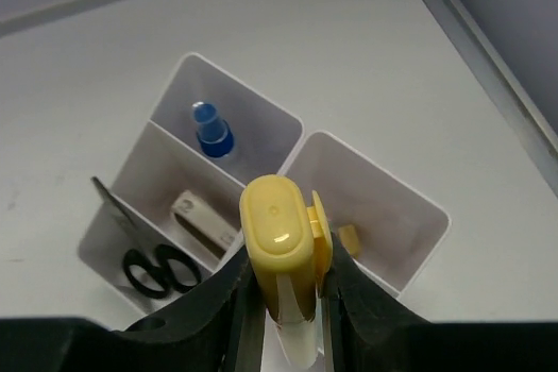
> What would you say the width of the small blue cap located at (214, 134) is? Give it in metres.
0.020 metres
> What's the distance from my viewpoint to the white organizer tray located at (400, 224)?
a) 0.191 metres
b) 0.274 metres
b
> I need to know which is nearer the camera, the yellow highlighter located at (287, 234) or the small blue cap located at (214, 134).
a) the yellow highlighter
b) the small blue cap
a
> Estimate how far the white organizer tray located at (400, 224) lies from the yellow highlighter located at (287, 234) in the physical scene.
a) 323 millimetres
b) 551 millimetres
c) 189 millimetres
c
